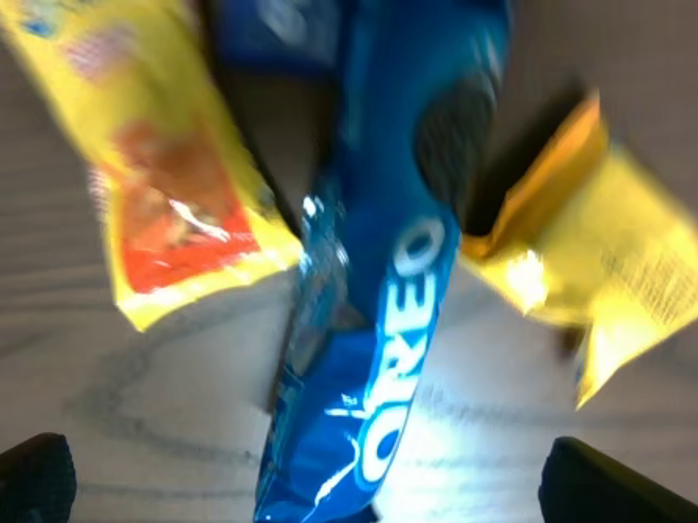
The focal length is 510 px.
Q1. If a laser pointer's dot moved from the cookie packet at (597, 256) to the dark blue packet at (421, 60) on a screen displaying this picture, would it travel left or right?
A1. left

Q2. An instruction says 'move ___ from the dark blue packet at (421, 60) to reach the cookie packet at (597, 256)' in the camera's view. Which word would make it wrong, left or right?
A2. left

